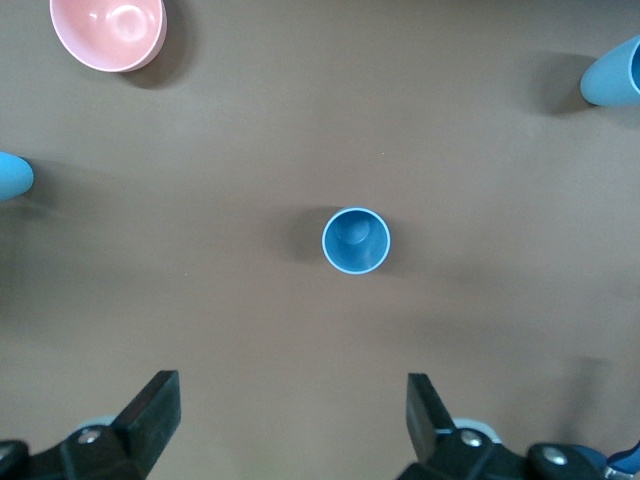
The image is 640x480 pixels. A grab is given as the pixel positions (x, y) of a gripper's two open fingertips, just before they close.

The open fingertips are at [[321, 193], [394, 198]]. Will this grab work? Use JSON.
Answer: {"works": false, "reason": "slips"}

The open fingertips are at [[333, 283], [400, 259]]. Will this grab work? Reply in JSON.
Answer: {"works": false, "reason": "slips"}

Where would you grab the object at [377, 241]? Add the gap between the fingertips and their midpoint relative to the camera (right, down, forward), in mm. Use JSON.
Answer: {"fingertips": [[319, 245], [391, 228]], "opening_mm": 90, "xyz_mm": [40, -6, 479]}

